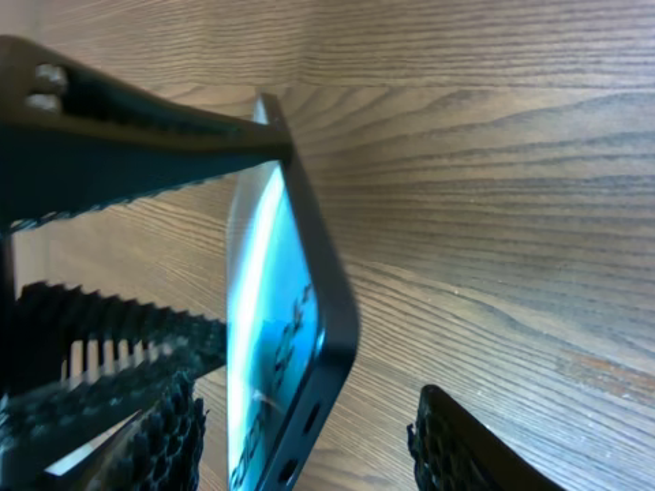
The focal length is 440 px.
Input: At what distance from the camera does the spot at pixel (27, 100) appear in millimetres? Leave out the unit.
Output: 84
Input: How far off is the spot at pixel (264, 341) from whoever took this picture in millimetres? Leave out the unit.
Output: 114
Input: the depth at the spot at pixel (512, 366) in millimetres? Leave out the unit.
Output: 269
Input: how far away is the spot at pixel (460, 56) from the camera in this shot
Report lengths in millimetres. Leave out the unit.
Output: 265
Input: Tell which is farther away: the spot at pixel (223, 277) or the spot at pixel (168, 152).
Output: spot at pixel (223, 277)
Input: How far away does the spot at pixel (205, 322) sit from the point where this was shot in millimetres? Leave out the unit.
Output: 169
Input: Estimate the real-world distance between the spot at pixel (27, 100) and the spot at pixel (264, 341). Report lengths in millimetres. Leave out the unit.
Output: 74
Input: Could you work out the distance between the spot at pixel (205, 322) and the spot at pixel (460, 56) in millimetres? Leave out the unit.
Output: 213
